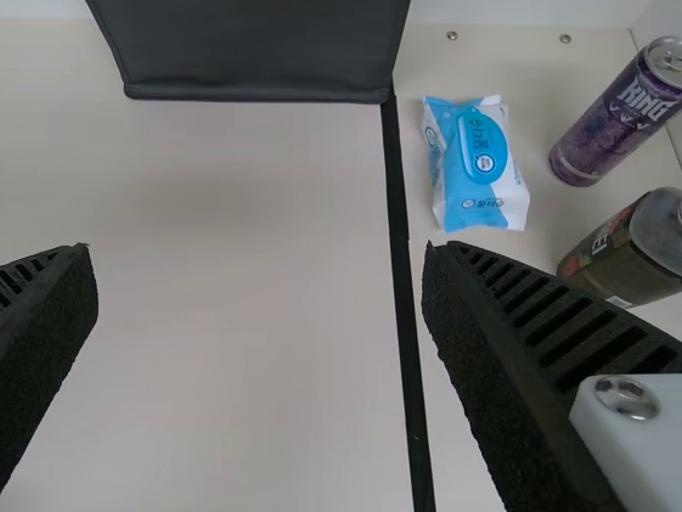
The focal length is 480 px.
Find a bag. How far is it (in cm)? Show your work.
Position in the image: (208, 16)
Edges: (96, 18), (404, 18)
Apparent size = 404 − 96 = 308 px
Physical size ≈ 28.8 cm
Distance = focal length × physical size / apparent size = 480 × 28.8 / 308 = 44.9 cm
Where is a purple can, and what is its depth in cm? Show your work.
Position in the image: (642, 99)
Edges: (604, 93), (648, 137)
Apparent size = √((648 − 604)² + (137 − 93)²) = 62 px
Physical size ≈ 5.3 cm
Distance = focal length × physical size / apparent size = 480 × 5.3 / 62 = 41.0 cm
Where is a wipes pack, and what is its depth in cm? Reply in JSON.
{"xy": [480, 190], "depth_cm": 43.9}
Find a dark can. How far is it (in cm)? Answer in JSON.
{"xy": [626, 263], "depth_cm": 35.5}
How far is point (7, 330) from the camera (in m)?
0.081
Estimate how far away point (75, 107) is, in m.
0.534
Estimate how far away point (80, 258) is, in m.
0.106
